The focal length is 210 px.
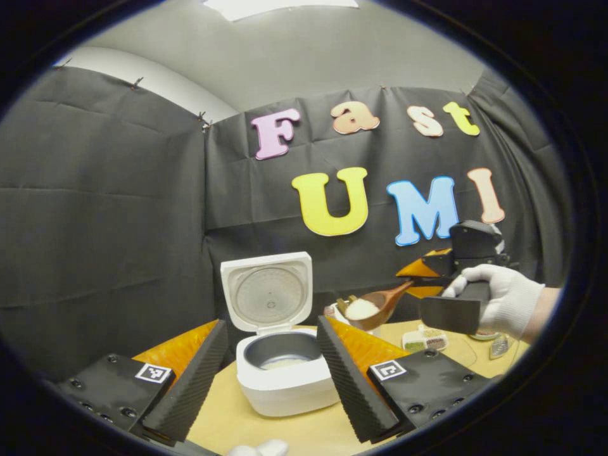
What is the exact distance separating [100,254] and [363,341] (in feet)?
2.83

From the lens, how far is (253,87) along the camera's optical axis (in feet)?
6.54

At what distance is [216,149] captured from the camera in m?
1.12

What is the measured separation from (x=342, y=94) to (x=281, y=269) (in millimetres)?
1161

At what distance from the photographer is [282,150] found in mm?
1035

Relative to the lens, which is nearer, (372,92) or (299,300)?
(299,300)

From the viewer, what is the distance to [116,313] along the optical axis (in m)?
0.46

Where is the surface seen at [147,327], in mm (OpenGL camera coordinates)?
(-644, -495, -569)

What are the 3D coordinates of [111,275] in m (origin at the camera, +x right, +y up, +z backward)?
(-0.719, -0.212, -0.486)

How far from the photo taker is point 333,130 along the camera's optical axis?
96.5 centimetres

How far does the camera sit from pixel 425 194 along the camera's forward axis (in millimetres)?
843

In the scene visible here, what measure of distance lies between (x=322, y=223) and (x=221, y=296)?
698mm

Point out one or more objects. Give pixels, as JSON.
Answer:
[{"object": "wooden spoon", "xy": [373, 307]}, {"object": "white rice cooker", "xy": [285, 386]}]

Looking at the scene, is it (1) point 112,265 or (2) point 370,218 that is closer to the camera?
(1) point 112,265

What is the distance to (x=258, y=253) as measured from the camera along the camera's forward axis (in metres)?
1.02

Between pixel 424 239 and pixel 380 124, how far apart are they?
0.68 m

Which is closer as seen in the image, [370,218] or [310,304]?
[310,304]

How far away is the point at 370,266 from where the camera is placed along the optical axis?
2.957ft
